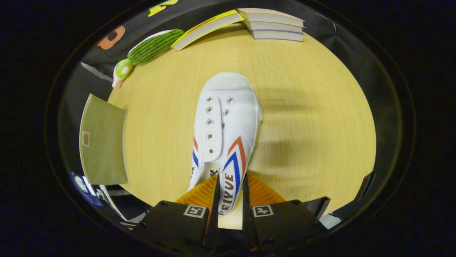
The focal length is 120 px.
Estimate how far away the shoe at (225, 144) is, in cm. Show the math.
True size: about 7.2 cm
Opposite edges: (193, 134), (252, 152)
Apparent size = sqrt((252 - 193)^2 + (152 - 134)^2) = 62 px
Depth = focal length * true size / apparent size = 120 * 7.2 / 62 = 13.9 cm
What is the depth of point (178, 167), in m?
0.175
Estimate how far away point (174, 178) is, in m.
0.172
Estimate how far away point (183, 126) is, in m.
0.192
